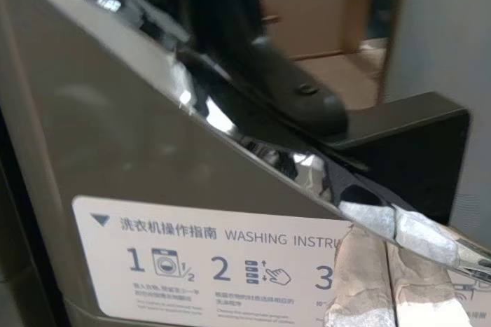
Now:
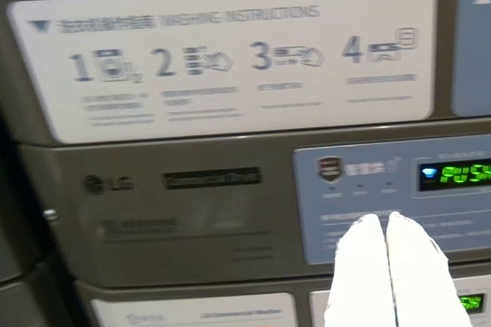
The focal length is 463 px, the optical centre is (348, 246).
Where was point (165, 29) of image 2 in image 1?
[227, 242]
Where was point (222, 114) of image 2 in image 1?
[274, 319]
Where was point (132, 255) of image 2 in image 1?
out of view
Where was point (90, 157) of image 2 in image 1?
out of view
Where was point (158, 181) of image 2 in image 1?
out of view
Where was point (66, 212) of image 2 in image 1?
out of view
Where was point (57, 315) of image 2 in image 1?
out of view
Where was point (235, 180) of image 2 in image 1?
out of view
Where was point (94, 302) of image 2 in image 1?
out of view
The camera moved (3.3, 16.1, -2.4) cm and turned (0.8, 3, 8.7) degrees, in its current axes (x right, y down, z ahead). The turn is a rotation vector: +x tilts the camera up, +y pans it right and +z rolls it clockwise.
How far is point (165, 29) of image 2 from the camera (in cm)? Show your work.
Match in image 1: (227, 242)
Lens distortion: small
With the camera's turn undone = (227, 242) rotated by (-0.8, -3, -8.7) degrees = (202, 269)
Parallax in y = 269 - 29 = 240 px
Pixels from centre = 269 - 246 = 23 px
Depth = (focal length × move down - pixels from centre × move ahead) / parallax = (463 × 16.1 - 23 × (-2.4)) / 240 = (7454.3 - (-55.2)) / 240 = 7509.5 / 240 = 31.3 cm
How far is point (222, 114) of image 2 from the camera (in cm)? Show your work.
Match in image 1: (274, 319)
Lens distortion: small
With the camera's turn undone = (274, 319) rotated by (-0.8, -3, -8.7) degrees = (261, 339)
Parallax in y = 339 - 114 = 225 px
Pixels from centre = 339 - 246 = 93 px
Depth = (focal length × move down - pixels from centre × move ahead) / parallax = (463 × 16.1 - 93 × (-2.4)) / 225 = (7454.3 - (-223.2)) / 225 = 7677.5 / 225 = 34.1 cm
